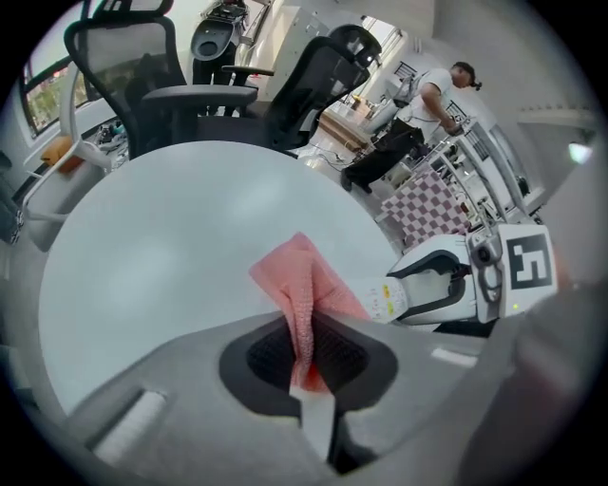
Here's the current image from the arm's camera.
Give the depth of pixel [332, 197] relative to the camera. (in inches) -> Close to 8.6 inches.
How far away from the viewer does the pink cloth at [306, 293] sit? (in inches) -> Looks like 3.6 inches.
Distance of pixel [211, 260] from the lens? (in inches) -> The camera is 4.4 inches from pixel [211, 260].
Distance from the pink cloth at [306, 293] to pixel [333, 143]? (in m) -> Best guess: 2.664 metres.
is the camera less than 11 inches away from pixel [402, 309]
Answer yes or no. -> Yes
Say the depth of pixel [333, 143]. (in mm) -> Close to 2120 millimetres.
